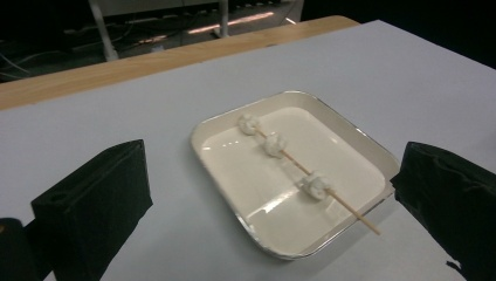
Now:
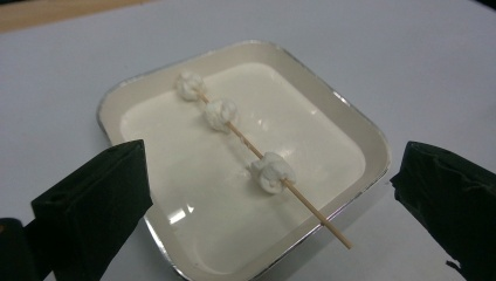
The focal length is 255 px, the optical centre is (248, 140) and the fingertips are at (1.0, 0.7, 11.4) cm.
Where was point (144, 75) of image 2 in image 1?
[217, 116]
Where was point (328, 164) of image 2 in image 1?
[357, 181]
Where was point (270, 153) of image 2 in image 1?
[316, 171]
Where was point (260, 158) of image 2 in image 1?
[308, 175]
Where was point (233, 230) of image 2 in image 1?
[292, 225]
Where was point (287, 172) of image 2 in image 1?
[329, 184]
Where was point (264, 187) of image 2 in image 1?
[314, 195]
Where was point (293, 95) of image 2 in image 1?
[325, 131]
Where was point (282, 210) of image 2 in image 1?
[326, 212]
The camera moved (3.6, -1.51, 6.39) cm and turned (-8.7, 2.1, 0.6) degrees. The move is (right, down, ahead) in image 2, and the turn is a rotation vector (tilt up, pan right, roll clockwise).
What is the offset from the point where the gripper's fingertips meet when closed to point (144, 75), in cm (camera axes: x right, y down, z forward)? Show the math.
Match in image 1: (217, 116)
Lens distortion: small
Without the rotation = (217, 116) rotated by (8.7, -2.1, -0.6) degrees = (206, 76)
Disparity in x = 206 - 144 = 62 px
Pixels from centre = 206 - 248 = -42 px
Depth = (focal length × move right - pixels from centre × move ahead) / disparity = (255 × 3.6 - (-42) × 6.39) / 62 = (918 - (-268.38)) / 62 = 1186.38 / 62 = 19.1 cm
Right of the camera = (x - centre x) × depth / focal length = (144 - 248) × 19.1 / 255 = -7.8 cm
Down from the camera = (y - centre y) × depth / focal length = (75 - 140) × 19.1 / 255 = -4.9 cm
From the fingertips = (right, down, depth) - fingertips = (-7.8, -4.9, 19.1) - (1.0, 0.7, 11.4) = (-8.8, -5.6, 7.7) cm
Between the fingers? no
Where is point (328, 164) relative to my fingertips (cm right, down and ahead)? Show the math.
Match in image 1: (357, 181)
Lens distortion: small
Without the rotation = (357, 181) rotated by (8.7, -2.1, -0.6) degrees = (345, 141)
Disparity in y = 141 - 164 = -23 px
Pixels from centre = 141 - 140 = 1 px
Depth = (focal length × move down - pixels from centre × move ahead) / disparity = (255 × (-1.51) - 1 × 6.39) / (-23) = (-385.05 - 6.39) / (-23) = -391.44 / (-23) = 17.0 cm
Right of the camera = (x - centre x) × depth / focal length = (328 - 248) × 17.0 / 255 = 5.3 cm
Down from the camera = (y - centre y) × depth / focal length = (164 - 140) × 17.0 / 255 = 1.6 cm
From the fingertips = (right, down, depth) - fingertips = (5.3, 1.6, 17.0) - (1.0, 0.7, 11.4) = (4.3, 0.9, 5.6) cm
Between the fingers? no
